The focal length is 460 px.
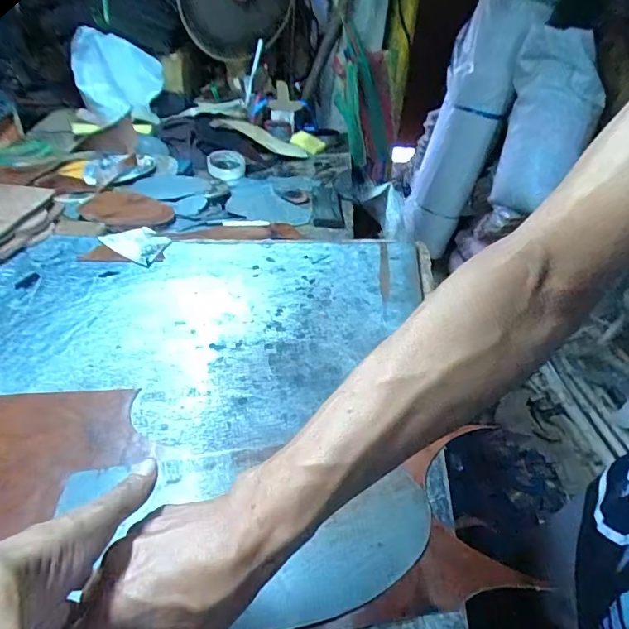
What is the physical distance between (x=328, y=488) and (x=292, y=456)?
1.13 inches

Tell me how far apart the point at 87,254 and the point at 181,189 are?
0.824 feet

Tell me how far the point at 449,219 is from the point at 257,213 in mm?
1700

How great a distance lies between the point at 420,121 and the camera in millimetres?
2554

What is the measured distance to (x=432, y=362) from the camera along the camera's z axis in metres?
0.274

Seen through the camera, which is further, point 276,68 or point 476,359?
point 276,68

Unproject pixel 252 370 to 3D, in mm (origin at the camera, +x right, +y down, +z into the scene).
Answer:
(-69, 62, 513)

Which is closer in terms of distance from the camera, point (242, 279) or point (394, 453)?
point (394, 453)

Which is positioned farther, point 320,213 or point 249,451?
point 320,213

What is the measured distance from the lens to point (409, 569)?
1.127ft

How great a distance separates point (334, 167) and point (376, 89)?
0.437 metres

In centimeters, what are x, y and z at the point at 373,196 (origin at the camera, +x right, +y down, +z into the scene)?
(16.5, -32.9, 129.4)

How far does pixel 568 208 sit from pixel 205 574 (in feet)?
0.916

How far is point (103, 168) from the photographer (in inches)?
38.83

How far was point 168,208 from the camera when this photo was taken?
849 millimetres

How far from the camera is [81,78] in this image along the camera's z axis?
1.183m

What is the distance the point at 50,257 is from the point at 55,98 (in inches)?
37.12

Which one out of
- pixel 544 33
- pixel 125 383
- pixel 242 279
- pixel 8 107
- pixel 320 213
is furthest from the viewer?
pixel 544 33

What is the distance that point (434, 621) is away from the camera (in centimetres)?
31.9

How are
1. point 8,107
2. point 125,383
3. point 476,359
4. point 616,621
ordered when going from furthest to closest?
point 8,107 → point 125,383 → point 616,621 → point 476,359

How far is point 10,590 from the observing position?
177 mm

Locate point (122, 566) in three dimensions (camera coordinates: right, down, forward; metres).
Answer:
(-0.105, 0.139, 0.255)

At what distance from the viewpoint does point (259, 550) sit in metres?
0.253
